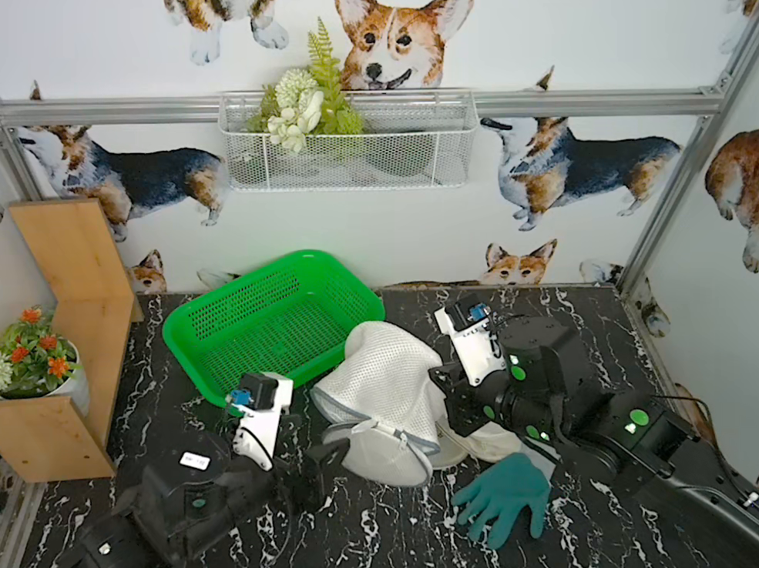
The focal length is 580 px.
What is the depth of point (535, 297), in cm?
123.4
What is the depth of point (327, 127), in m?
0.83
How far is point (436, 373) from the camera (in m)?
0.70
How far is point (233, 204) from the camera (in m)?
1.12
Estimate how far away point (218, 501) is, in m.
0.50
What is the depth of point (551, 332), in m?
0.52
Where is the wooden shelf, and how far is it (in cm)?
(63, 435), 85.7 cm
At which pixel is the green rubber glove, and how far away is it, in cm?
(514, 482), 94.5 cm
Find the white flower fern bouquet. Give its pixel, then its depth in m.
(316, 100), 0.795 m
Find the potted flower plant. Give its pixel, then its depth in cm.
(28, 359), 84.2 cm
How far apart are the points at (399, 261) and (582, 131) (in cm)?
41.9
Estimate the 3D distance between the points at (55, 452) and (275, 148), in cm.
58.0
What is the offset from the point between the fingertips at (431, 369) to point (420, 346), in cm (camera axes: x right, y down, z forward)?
-1.6, -2.8, -1.6
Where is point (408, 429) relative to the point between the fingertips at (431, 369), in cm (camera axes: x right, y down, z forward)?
-2.7, 7.8, 1.7
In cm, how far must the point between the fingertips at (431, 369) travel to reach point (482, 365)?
10.8
